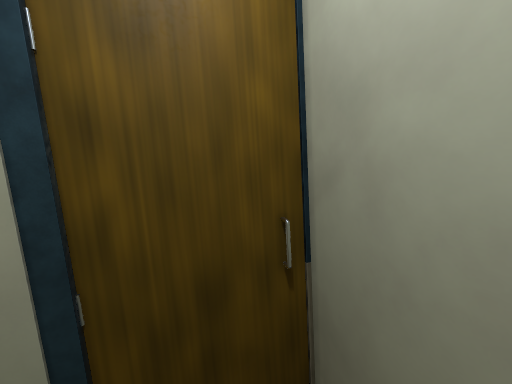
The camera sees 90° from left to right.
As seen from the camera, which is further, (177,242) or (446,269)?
(177,242)

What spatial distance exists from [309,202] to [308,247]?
184 millimetres

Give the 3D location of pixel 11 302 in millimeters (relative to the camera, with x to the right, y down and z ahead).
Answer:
(-672, 304, 698)

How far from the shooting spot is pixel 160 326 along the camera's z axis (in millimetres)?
871

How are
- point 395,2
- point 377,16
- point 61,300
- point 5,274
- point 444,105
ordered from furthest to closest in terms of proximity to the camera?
point 61,300
point 5,274
point 377,16
point 395,2
point 444,105

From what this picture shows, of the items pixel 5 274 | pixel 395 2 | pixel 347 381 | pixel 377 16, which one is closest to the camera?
pixel 395 2

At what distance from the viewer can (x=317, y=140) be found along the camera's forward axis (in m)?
0.891

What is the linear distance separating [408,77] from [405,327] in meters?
0.577

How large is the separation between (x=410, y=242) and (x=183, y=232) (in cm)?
66.0

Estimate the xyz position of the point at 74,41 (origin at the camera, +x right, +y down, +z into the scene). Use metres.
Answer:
(-0.503, -0.417, 0.704)

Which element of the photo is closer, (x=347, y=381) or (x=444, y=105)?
(x=444, y=105)

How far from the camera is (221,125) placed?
0.858 meters

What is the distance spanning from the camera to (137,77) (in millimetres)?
762

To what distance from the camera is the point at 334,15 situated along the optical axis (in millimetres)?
738

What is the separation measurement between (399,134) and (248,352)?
0.935 m

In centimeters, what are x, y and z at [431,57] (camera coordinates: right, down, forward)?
(33.7, -25.9, 48.8)

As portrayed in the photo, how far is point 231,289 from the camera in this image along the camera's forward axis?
93.9 cm

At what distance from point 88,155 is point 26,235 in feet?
0.889

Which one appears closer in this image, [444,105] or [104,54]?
[444,105]

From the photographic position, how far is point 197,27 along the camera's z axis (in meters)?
0.799

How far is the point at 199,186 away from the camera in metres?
0.858

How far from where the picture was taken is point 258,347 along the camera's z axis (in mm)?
1004

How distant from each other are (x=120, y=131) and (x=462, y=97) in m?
0.834
